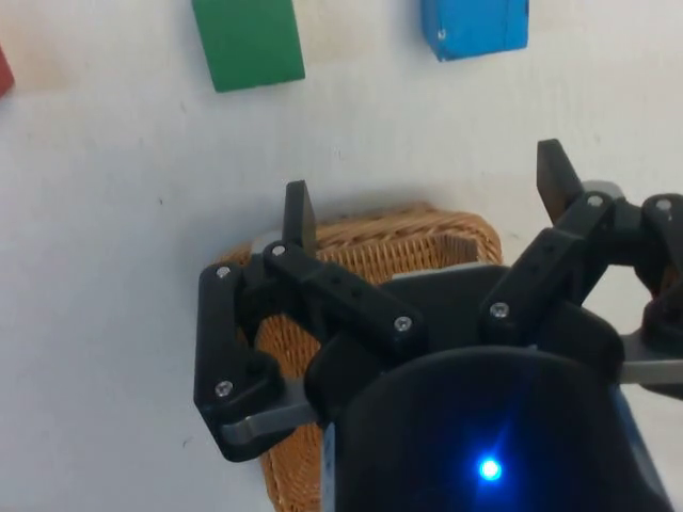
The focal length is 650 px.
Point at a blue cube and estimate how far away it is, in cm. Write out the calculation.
Pixel: (461, 29)
Opposite edges: (423, 30), (527, 30)
Span in the image = 527 - 423 = 104 px
Real span ≈ 6.0 cm
Distance from the camera = focal length · real span / span in the image = 650 · 6.0 / 104 = 37.5 cm
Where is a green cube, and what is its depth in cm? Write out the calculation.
Pixel: (250, 36)
Opposite edges: (204, 46), (297, 31)
Span in the image = √((297 - 204)² + (46 - 31)²) = 94 px
Real span ≈ 4.9 cm
Distance from the camera = focal length · real span / span in the image = 650 · 4.9 / 94 = 33.9 cm
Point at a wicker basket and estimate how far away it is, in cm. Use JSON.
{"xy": [463, 239], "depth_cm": 42.4}
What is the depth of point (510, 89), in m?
0.421
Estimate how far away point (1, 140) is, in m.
0.410
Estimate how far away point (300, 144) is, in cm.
42.9
